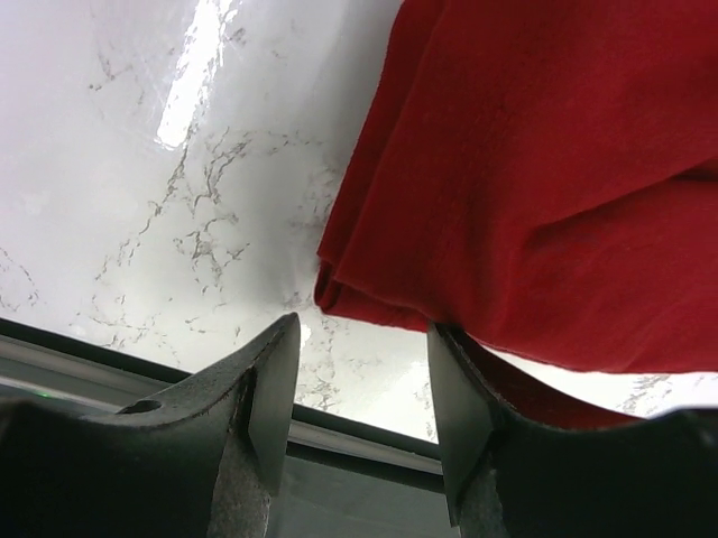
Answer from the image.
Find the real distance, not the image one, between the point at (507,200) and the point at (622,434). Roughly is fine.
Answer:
That's roughly 3 inches.
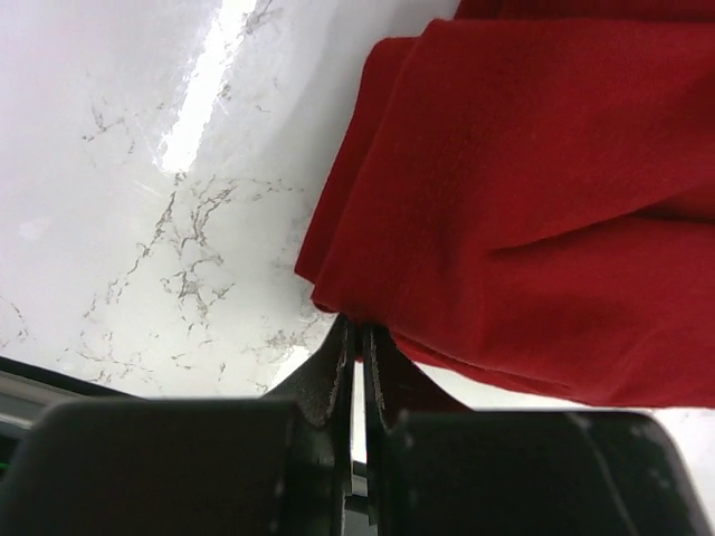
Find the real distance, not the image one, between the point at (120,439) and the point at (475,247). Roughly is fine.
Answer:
That's roughly 4 inches.
